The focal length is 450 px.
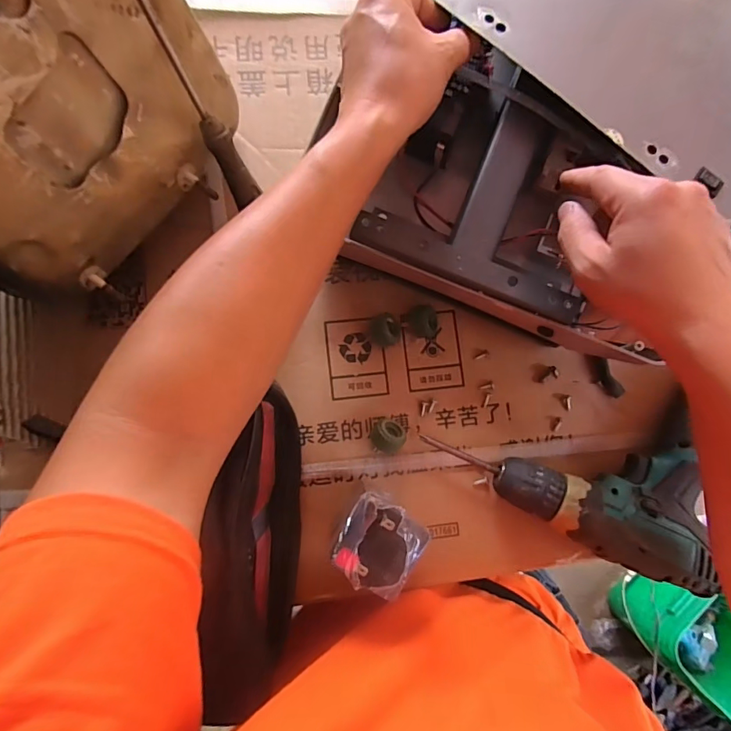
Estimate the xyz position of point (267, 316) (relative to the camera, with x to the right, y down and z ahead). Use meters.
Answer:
(-0.054, -0.027, 0.253)

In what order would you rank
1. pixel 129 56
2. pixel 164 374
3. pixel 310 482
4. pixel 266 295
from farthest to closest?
pixel 310 482 > pixel 129 56 > pixel 266 295 > pixel 164 374

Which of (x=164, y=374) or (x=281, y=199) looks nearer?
(x=164, y=374)

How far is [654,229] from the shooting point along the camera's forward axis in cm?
23.8

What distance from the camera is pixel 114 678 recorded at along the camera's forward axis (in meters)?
0.160

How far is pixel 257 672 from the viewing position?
0.976 feet

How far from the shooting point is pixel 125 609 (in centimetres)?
17.2

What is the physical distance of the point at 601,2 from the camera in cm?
34.4

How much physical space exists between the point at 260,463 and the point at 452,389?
0.174 metres

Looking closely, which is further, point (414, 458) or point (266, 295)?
point (414, 458)

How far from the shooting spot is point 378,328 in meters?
0.374

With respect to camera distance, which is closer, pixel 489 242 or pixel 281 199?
pixel 281 199

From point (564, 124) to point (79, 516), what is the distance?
1.275 ft

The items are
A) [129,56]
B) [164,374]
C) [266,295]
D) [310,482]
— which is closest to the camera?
[164,374]

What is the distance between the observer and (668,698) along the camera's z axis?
3.903ft

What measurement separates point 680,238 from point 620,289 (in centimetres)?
3.8

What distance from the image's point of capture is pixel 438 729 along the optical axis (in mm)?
228

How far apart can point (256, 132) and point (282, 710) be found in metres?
0.429

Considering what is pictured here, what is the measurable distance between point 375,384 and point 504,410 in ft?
0.380

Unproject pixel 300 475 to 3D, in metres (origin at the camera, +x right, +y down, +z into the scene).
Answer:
(-0.052, 0.091, 0.365)

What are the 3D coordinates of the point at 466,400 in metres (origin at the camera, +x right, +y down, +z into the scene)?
(0.089, 0.032, 0.386)

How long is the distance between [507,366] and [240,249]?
0.246 metres

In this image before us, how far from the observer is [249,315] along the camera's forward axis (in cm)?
24.5
